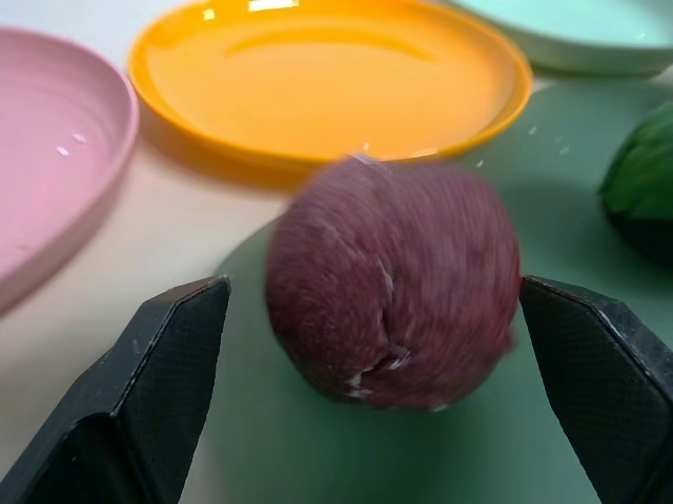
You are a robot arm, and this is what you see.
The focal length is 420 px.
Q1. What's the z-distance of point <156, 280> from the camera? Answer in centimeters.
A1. About 13.6 centimeters.

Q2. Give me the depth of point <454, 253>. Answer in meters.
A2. About 0.080 meters.

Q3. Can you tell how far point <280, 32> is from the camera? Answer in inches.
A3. About 10.5 inches.

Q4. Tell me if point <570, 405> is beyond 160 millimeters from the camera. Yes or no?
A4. No.

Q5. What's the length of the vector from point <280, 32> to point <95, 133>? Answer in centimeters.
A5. About 14.6 centimeters.

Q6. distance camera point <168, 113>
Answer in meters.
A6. About 0.172 meters.

